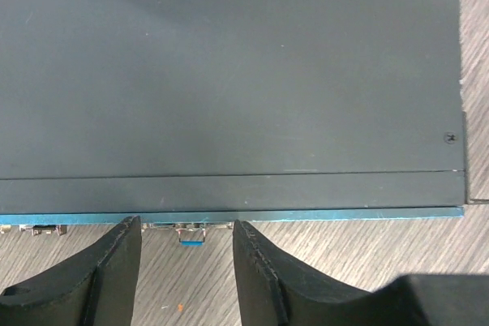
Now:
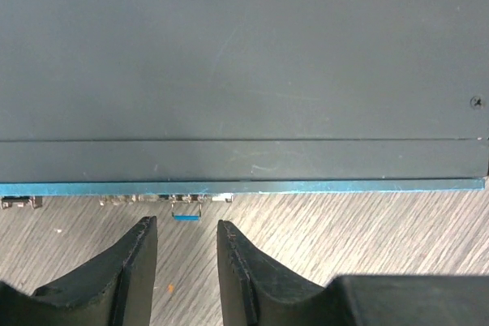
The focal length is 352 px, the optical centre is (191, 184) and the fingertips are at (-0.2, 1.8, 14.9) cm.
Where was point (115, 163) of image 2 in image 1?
[128, 196]
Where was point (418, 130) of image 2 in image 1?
[397, 164]
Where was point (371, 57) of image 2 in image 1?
[351, 101]
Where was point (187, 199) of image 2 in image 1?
[191, 227]
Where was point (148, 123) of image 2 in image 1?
[155, 162]
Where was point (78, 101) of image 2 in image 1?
[96, 144]
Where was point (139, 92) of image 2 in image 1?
[147, 135]
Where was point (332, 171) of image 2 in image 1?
[318, 201]
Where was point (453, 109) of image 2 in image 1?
[429, 144]
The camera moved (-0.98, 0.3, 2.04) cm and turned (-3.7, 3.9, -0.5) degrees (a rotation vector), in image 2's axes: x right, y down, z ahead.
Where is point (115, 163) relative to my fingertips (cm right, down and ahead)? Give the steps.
In image 1: (128, 196)
Lens distortion: small
Corrected for the turn = (128, 196) rotated by (3.7, -3.9, 0.5) degrees = (103, 173)
Disparity in x = 103 - 115 = -12 px
Pixels from centre = 103 - 191 = -88 px
Depth = (focal length · move right - pixels from centre · move ahead) / disparity = (352 · (-0.98) - (-88) · 2.04) / (-12) = (-344.96 - (-179.52)) / (-12) = -165.44 / (-12) = 13.8 cm
Right of the camera = (x - centre x) · depth / focal length = (115 - 191) · 13.8 / 352 = -3.0 cm
Down from the camera = (y - centre y) · depth / focal length = (163 - 184) · 13.8 / 352 = -0.8 cm
From the fingertips = (right, down, depth) - fingertips = (-3.0, -0.8, 13.8) - (-0.2, 1.8, 14.9) = (-2.8, -2.6, -1.1) cm
Between the fingers? no
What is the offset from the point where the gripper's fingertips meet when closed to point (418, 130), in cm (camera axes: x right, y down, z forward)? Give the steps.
In image 1: (397, 164)
Lens distortion: small
Corrected for the turn = (397, 164) rotated by (3.7, -3.9, 0.5) degrees = (367, 144)
Disparity in x = 367 - 418 = -51 px
Pixels from centre = 367 - 191 = 176 px
Depth = (focal length · move right - pixels from centre · move ahead) / disparity = (352 · (-0.98) - 176 · 2.04) / (-51) = (-344.96 - 359.04) / (-51) = -704 / (-51) = 13.8 cm
Right of the camera = (x - centre x) · depth / focal length = (418 - 191) · 13.8 / 352 = 8.9 cm
Down from the camera = (y - centre y) · depth / focal length = (130 - 184) · 13.8 / 352 = -2.1 cm
From the fingertips = (right, down, depth) - fingertips = (8.9, -2.1, 13.8) - (-0.2, 1.8, 14.9) = (9.1, -3.9, -1.1) cm
Between the fingers? no
